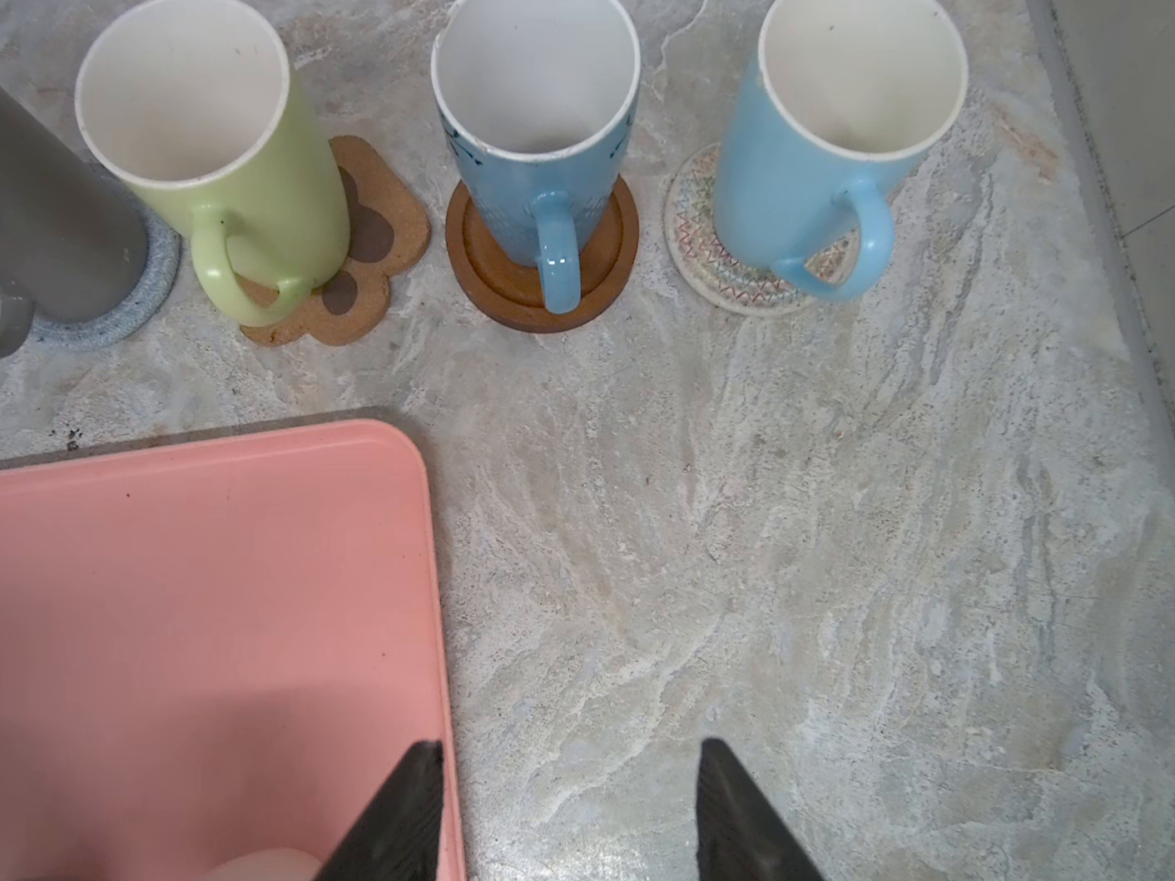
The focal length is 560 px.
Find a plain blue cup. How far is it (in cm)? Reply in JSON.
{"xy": [854, 88], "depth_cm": 26.3}
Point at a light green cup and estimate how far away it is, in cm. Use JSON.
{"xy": [193, 116], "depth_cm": 25.5}
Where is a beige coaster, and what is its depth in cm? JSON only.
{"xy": [344, 309], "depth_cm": 31.1}
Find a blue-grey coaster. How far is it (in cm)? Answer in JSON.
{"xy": [94, 334], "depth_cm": 30.9}
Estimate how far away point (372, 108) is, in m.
0.34
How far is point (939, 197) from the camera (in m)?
0.33
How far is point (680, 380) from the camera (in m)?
0.31
